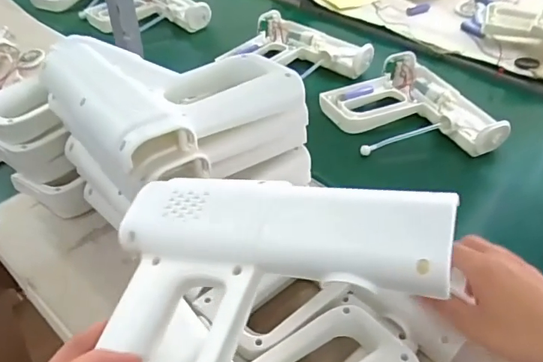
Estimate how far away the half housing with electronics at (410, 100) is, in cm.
68.5
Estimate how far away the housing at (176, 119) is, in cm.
45.3
